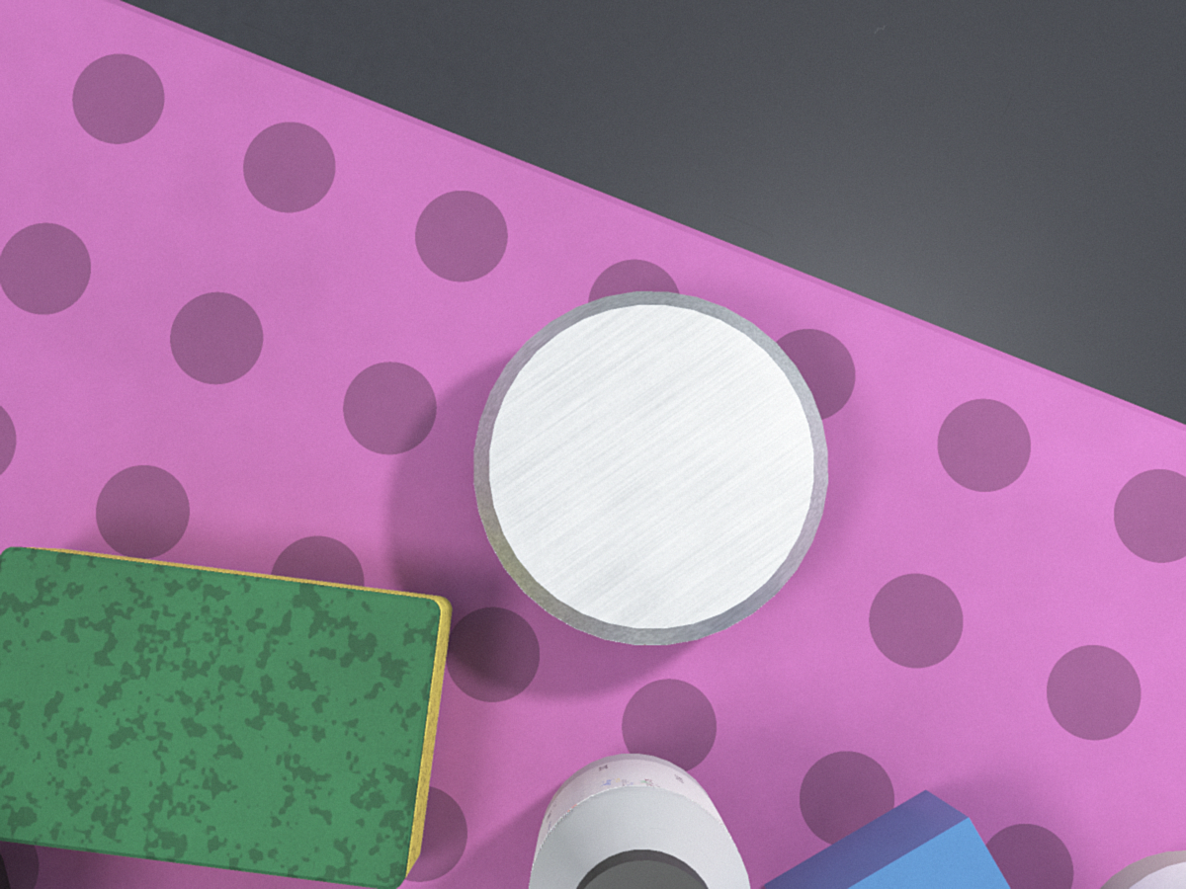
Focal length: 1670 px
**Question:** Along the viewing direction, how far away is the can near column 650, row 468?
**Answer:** Maybe 0.397 metres.

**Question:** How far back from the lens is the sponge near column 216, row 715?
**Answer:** The depth is 0.388 metres.

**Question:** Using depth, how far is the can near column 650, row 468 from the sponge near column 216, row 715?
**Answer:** About 0.116 metres apart.

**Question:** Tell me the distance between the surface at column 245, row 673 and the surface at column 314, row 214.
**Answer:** Close to 0.123 metres.

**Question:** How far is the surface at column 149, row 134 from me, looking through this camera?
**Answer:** 0.438 metres from the camera.

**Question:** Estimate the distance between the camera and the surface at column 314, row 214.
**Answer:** Maybe 0.437 metres.

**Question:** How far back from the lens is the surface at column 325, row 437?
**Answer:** Somewhere near 0.432 metres.

